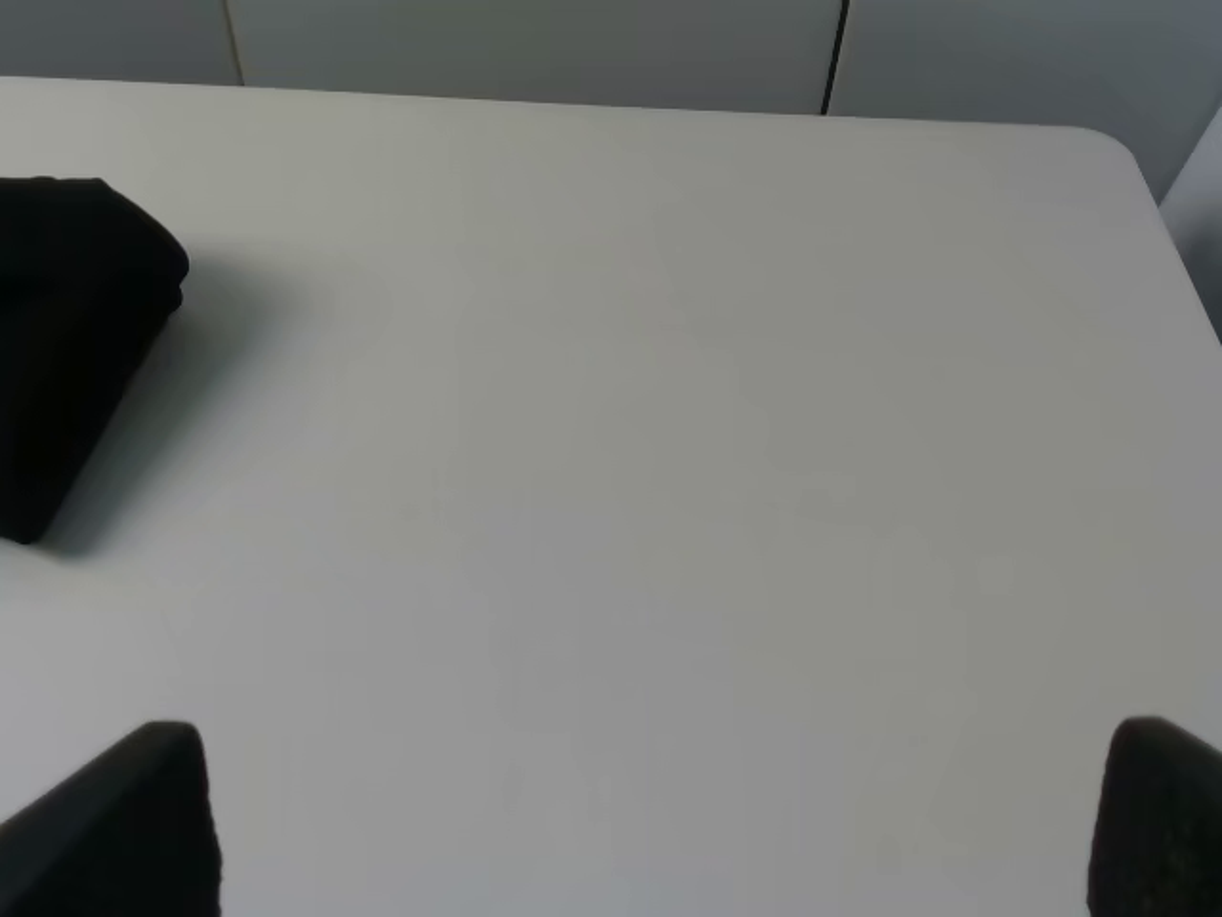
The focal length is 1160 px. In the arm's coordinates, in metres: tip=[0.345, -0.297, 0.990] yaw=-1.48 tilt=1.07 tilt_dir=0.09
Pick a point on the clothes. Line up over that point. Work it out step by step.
Clothes: pixel (65, 325)
Spot straight below the gripper: below the image
Error right in the image: about -0.196 m
Error up in the image: about 0.265 m
Image right, in the arm's axes = (cos(yaw), sin(yaw)) = (cos(-1.48), sin(-1.48)) = (0.091, -0.996)
Image up, in the arm's axes = (-sin(yaw), cos(yaw)) = (0.996, 0.091)
Move = error right * image right + error up * image up = -0.196 * (0.091, -0.996) + 0.265 * (0.996, 0.091) = (0.246, 0.219) m
Target = tip + move = (0.345, -0.297) + (0.246, 0.219) = (0.591, -0.078) m
Distance to move = sqrt(0.246^2 + 0.219^2) = 0.329 m
Lined up before moving (within 0.02 m)? 0.329 >= 0.02, so no
